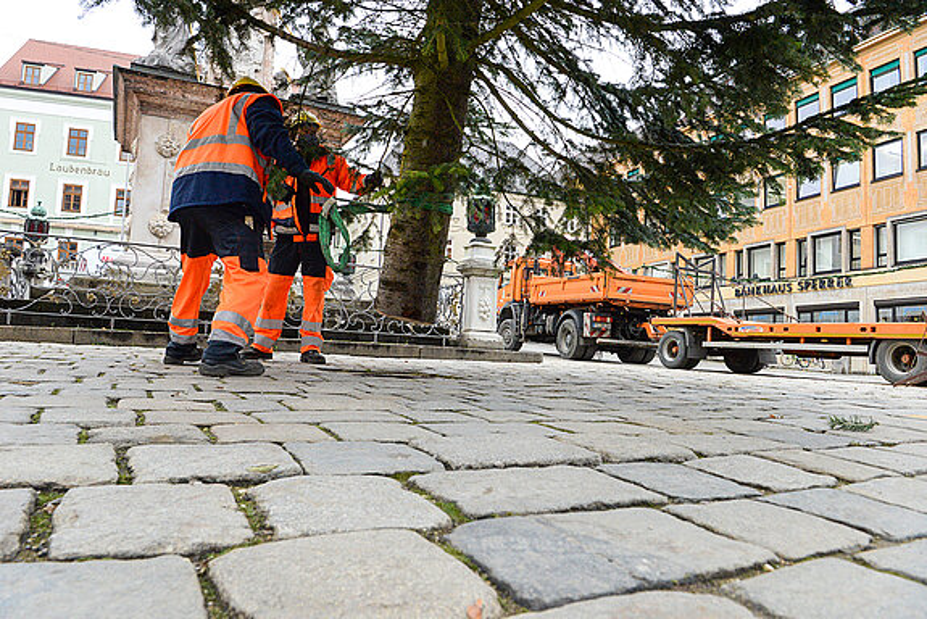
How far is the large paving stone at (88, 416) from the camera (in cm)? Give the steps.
Edges: (39, 417), (135, 419)
Physical size ≈ 38.2 cm
Size in the image = √((135 − 39)² + (419 − 417)²) = 96 px
Focal length ≈ 660 px
Distance = focal length × physical size / size in the image = 660 × 38.2 / 96 = 262.6 cm
